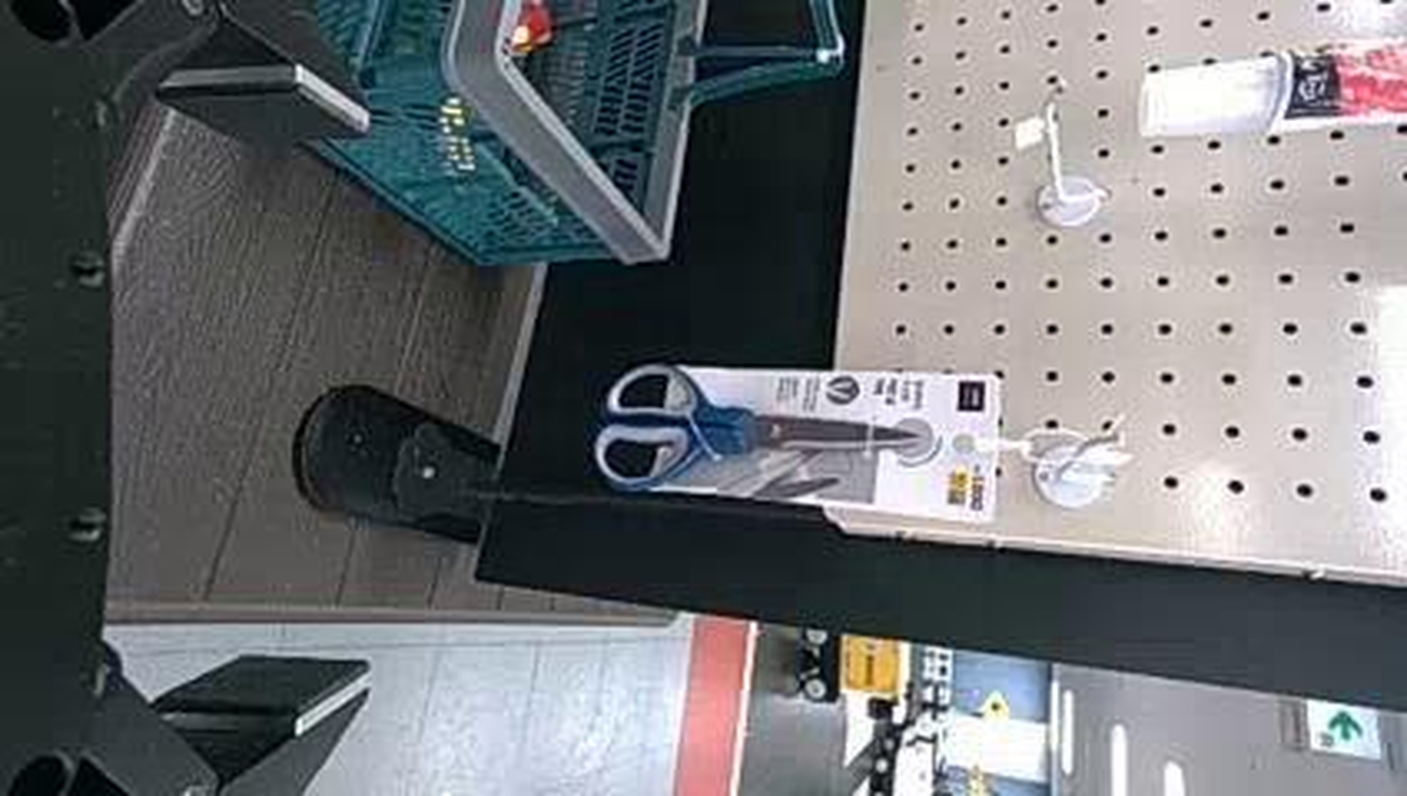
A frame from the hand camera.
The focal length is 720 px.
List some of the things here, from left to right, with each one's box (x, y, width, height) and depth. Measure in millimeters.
1. teal plastic shopping basket: [315, 0, 528, 265]; 377 mm
2. blue-handled scissors: [594, 365, 325, 126]; 389 mm
3. white pegboard hook: [1015, 80, 93, 149]; 434 mm
4. white pegboard hook: [1035, 418, 97, 89]; 391 mm
5. green exit sign: [1304, 700, 80, 63]; 3980 mm

